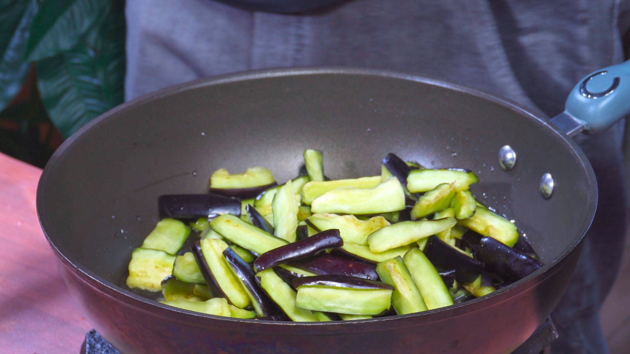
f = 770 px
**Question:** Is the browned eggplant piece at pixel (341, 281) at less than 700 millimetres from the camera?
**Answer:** Yes.

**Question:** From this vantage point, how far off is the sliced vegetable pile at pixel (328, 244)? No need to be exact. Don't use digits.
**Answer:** Four hundred twenty-two millimetres.

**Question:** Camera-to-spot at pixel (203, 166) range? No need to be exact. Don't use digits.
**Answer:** Five hundred fifty-nine millimetres.

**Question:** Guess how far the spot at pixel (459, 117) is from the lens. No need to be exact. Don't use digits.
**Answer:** Five hundred forty millimetres.

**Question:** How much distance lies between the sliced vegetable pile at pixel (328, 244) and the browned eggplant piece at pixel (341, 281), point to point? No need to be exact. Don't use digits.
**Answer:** Thirty-two millimetres.

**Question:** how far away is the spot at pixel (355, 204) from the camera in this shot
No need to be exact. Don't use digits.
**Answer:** Four hundred eighty-seven millimetres.

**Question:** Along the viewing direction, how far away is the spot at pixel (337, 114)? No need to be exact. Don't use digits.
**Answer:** Five hundred seventy-one millimetres.

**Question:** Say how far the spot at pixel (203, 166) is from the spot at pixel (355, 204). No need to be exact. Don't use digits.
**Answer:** One hundred thirty-one millimetres.

